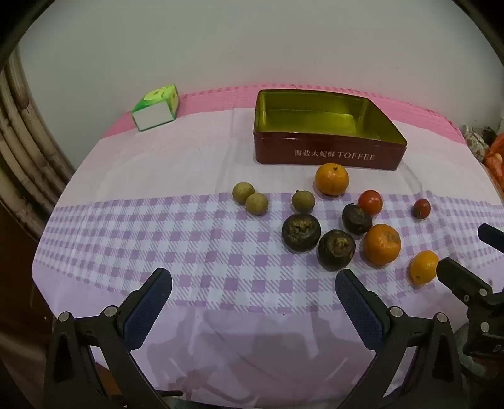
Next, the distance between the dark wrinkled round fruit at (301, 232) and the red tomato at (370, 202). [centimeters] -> 9.2 centimeters
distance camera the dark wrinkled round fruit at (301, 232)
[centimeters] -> 17.7 centimeters
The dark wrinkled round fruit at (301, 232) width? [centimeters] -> 3.8 centimeters
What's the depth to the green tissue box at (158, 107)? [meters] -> 0.345 meters
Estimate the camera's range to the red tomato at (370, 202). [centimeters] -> 19.0 centimeters
